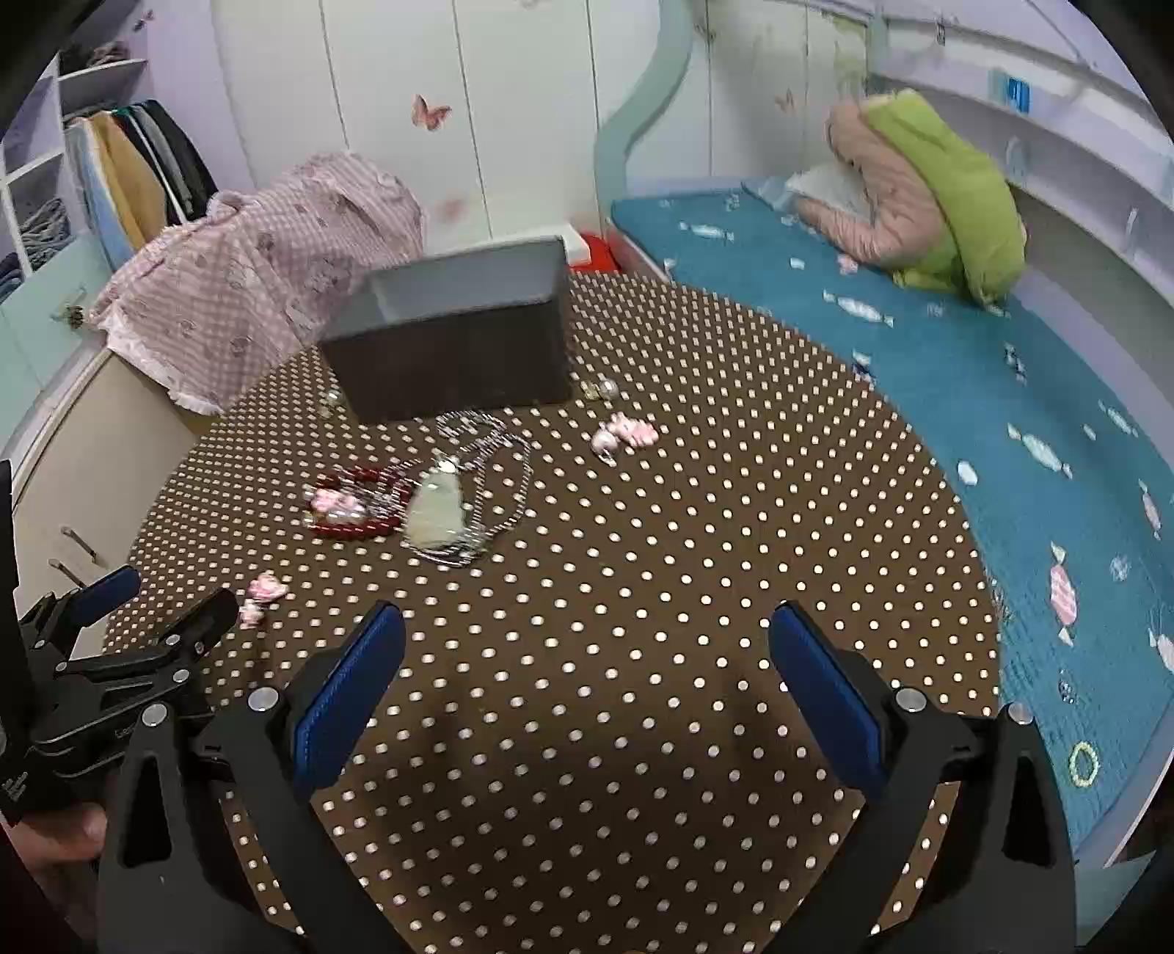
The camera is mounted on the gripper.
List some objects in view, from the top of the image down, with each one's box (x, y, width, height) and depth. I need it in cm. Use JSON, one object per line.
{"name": "pink blanket", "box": [795, 101, 152, 169], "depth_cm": 77.3}
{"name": "dark gray box", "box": [319, 239, 253, 184], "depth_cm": 21.8}
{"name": "pink flower earring", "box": [605, 412, 54, 36], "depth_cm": 22.8}
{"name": "pink flower earring", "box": [238, 571, 51, 59], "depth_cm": 18.9}

